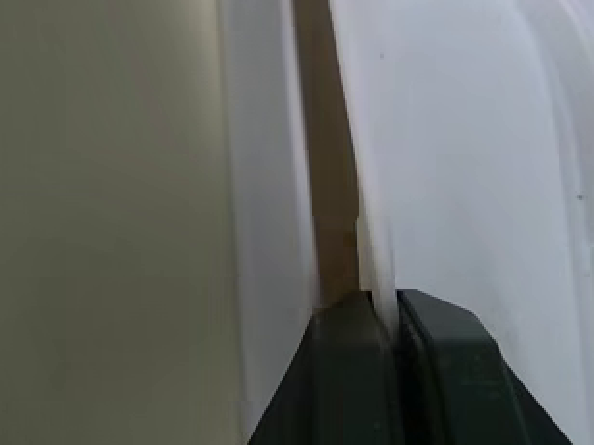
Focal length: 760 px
Please report the distance between the lens and the surface at (589, 293). Use cm. Roughly is fine. Format: JSON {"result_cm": 15}
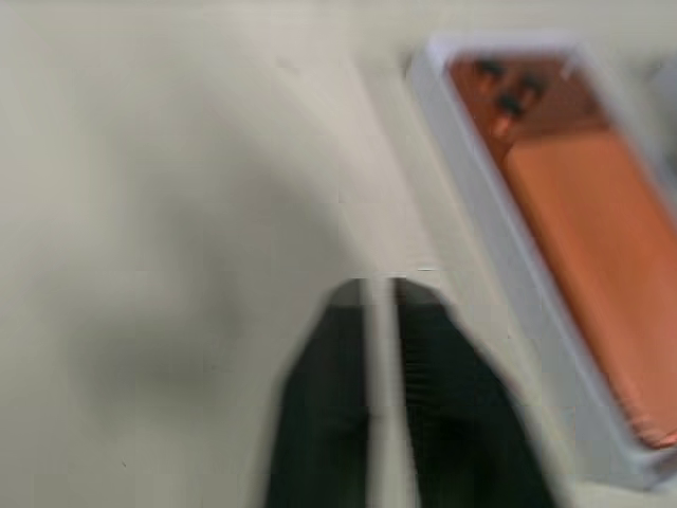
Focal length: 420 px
Please report the distance between the lens and the surface at (365, 161). Use cm. Roughly is fine. Format: JSON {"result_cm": 15}
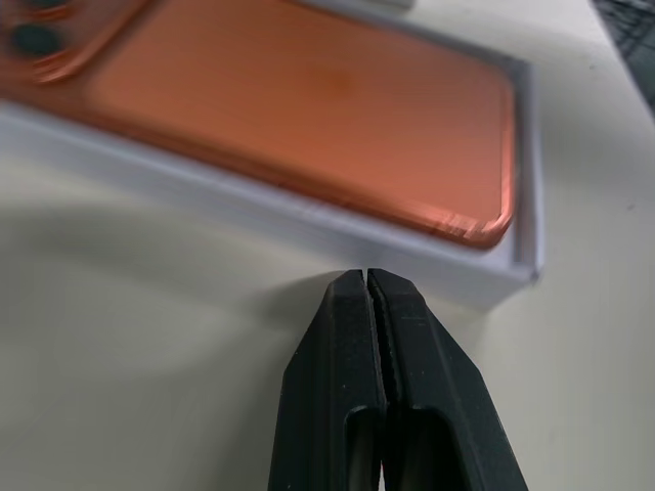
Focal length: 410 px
Please report the distance between the lens and the surface at (439, 360). Use cm. Roughly is fine. Format: JSON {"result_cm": 6}
